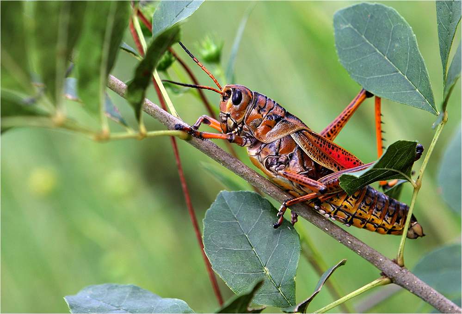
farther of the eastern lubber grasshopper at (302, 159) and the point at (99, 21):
The eastern lubber grasshopper at (302, 159).
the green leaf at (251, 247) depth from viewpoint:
8.3 centimeters.
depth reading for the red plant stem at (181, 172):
9.9 centimeters.
